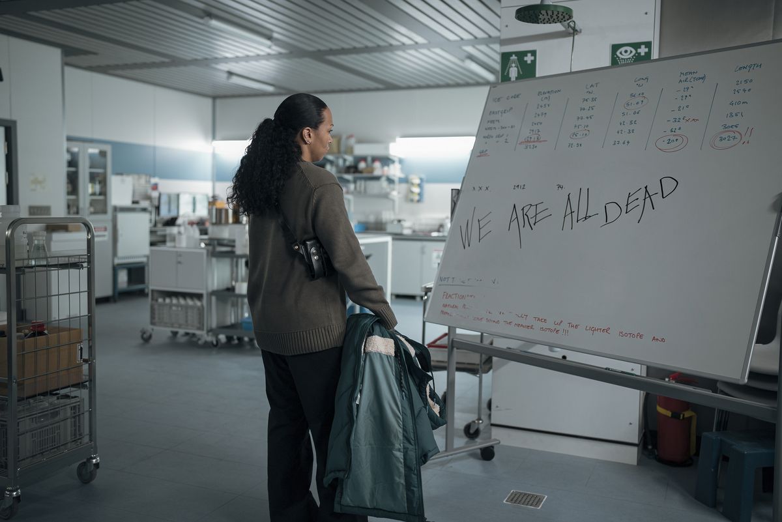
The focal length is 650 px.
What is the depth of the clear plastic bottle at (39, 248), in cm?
267.8
